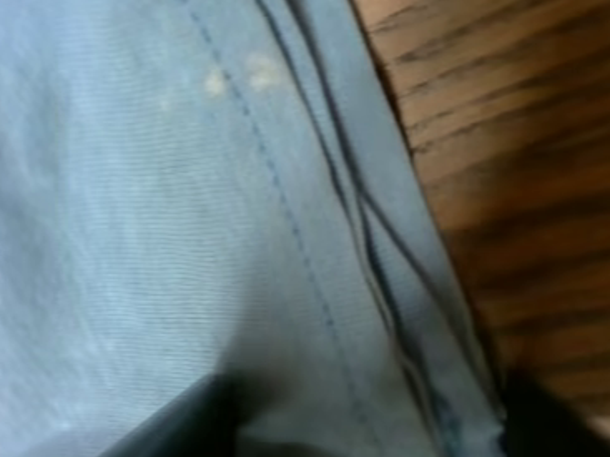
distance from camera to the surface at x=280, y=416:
10 cm
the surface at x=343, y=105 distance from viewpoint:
8 cm
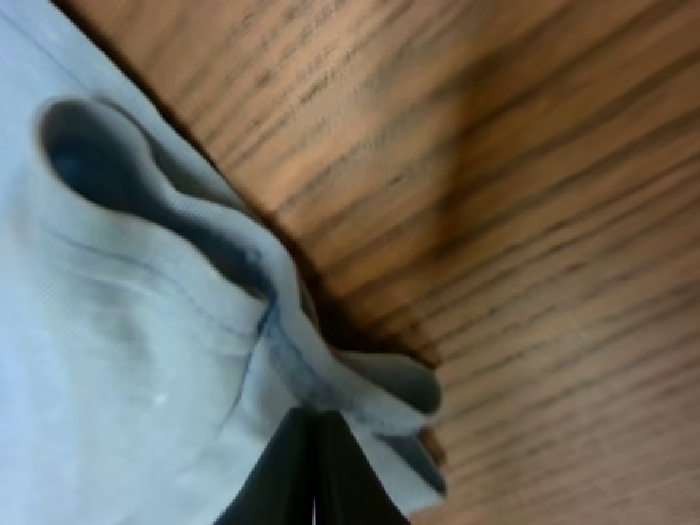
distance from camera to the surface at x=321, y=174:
10 cm
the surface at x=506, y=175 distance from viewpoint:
10 cm
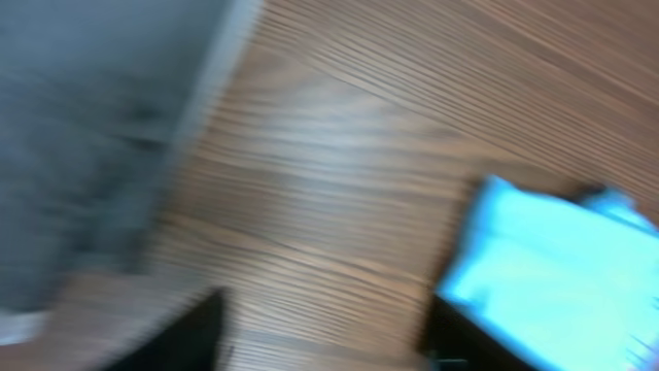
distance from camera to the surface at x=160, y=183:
17 cm
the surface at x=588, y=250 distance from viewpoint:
28 cm
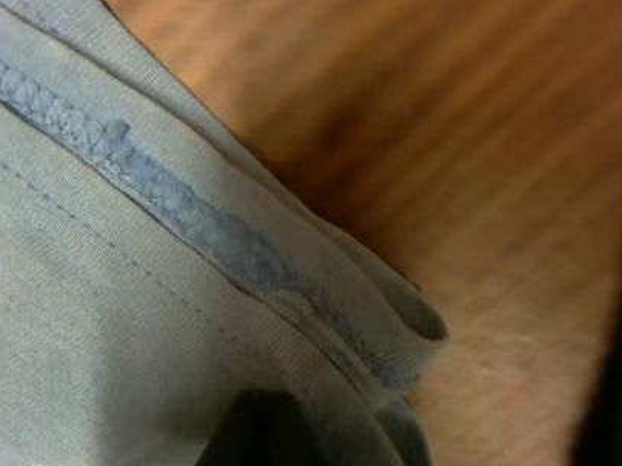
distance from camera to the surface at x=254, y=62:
8 cm
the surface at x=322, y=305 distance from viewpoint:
9 cm
